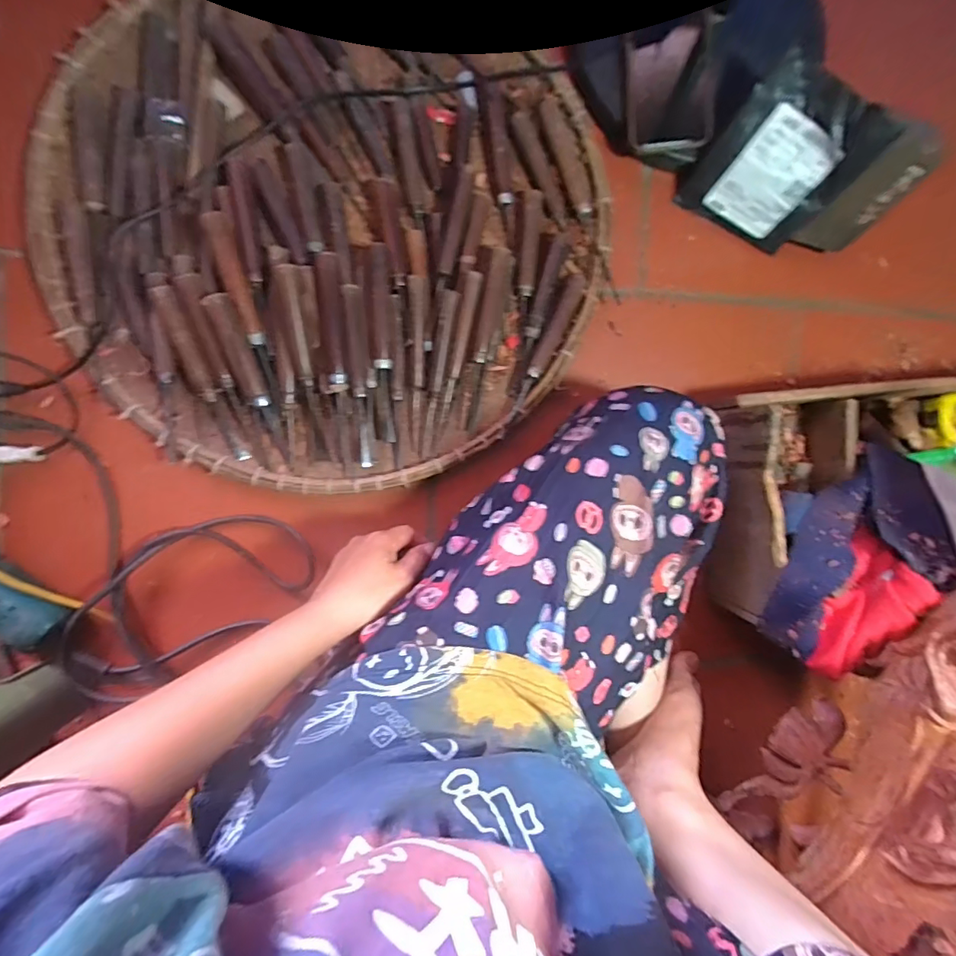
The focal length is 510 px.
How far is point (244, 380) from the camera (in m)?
0.474
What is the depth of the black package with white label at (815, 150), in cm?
49.6
